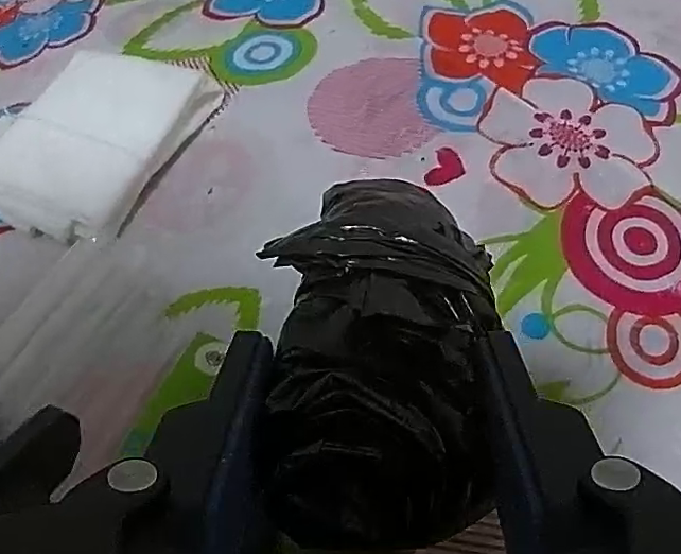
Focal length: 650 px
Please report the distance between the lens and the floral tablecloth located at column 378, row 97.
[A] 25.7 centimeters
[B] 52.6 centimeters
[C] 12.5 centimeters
A
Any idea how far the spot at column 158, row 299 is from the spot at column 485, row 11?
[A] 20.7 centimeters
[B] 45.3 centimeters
A
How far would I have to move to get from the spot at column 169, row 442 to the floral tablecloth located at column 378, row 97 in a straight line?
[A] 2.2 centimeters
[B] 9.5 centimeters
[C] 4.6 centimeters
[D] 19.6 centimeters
D
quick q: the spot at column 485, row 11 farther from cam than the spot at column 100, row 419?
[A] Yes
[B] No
A
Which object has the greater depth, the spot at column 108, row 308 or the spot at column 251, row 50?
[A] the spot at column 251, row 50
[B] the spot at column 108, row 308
A
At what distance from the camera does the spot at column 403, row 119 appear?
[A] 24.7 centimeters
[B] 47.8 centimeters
A
